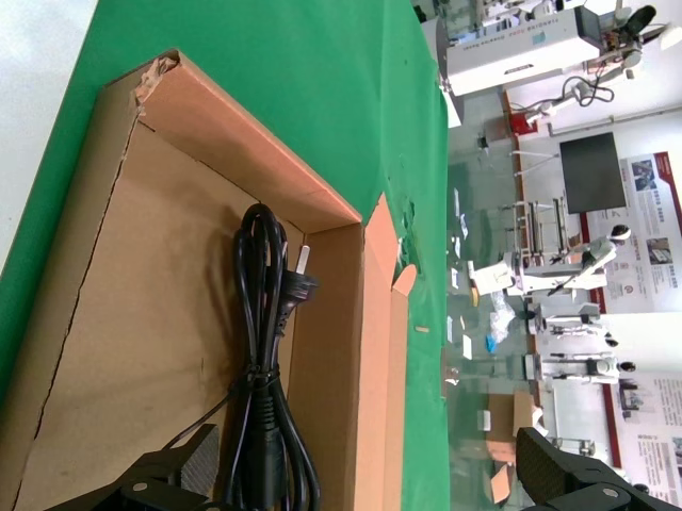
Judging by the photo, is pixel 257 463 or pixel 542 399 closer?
pixel 257 463

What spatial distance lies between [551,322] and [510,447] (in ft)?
11.57

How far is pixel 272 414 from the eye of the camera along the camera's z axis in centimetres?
23.5

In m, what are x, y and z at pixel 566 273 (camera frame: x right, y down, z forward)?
(2.705, 0.179, 5.033)

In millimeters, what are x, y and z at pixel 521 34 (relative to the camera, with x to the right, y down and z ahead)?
(1112, -1397, 2577)

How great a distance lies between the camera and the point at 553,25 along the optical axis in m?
2.49

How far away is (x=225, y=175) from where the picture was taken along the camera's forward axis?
25.1cm

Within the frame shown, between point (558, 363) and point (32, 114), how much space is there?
735.7cm

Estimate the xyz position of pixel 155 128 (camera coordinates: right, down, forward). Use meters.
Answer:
(-0.094, -0.065, 0.208)

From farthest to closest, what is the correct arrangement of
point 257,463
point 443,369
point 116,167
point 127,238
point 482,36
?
point 482,36, point 443,369, point 257,463, point 127,238, point 116,167

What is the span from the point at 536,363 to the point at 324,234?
23.106 feet

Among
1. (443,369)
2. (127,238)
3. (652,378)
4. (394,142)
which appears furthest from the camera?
(652,378)

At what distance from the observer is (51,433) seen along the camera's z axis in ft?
0.52

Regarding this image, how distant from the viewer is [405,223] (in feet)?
1.76

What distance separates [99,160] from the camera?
0.17 meters

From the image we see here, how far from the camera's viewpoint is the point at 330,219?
30.7 cm

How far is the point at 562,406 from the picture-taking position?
6.37 metres

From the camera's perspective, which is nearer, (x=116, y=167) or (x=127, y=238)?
(x=116, y=167)

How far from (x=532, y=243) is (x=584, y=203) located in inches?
40.39

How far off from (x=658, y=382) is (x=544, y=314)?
1.74 m

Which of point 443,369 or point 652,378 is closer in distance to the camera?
point 443,369

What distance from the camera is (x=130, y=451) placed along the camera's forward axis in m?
0.19

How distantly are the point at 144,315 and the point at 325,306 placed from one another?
13.0 centimetres
